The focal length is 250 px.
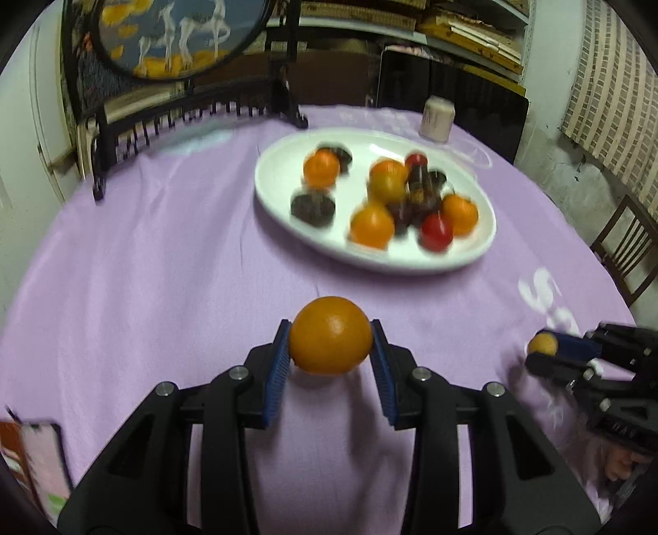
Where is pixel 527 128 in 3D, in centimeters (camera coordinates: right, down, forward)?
(123.4, -82.7, 104.0)

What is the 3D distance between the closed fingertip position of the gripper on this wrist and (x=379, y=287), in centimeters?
7.3

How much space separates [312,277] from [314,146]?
196 mm

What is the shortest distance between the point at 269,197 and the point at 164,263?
0.11 m

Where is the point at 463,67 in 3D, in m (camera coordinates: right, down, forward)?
(0.716, -1.031, 0.902)

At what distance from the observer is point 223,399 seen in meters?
0.06

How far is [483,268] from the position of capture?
21.4 centimetres

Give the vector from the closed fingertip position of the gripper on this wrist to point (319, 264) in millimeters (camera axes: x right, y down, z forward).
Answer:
(-7, -32, 70)

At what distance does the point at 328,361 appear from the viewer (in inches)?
3.79

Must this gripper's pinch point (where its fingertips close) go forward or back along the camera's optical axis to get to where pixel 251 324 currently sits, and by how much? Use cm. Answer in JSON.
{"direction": "forward", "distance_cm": 2.9}

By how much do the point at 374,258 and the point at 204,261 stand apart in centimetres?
13.5

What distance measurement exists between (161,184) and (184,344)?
0.24 m

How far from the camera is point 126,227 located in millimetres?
213

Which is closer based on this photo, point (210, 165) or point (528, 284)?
point (528, 284)

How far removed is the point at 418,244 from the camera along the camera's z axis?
0.709 ft

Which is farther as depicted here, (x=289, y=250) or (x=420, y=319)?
(x=289, y=250)

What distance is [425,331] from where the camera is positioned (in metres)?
0.17

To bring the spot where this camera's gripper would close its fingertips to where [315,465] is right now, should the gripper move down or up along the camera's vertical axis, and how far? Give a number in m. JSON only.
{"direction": "down", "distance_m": 0.076}

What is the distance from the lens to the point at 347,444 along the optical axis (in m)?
0.11

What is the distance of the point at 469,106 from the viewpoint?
4.162 feet

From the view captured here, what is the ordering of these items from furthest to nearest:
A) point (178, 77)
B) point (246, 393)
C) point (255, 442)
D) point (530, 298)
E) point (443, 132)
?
1. point (443, 132)
2. point (178, 77)
3. point (530, 298)
4. point (255, 442)
5. point (246, 393)

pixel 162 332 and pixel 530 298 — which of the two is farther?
pixel 530 298

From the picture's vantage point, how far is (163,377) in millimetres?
124

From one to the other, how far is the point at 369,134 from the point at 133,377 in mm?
382

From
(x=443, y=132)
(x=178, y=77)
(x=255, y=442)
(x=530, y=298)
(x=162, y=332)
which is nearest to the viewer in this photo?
(x=255, y=442)

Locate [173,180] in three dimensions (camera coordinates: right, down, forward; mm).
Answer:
(-207, -107, 279)

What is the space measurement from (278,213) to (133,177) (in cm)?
29.9
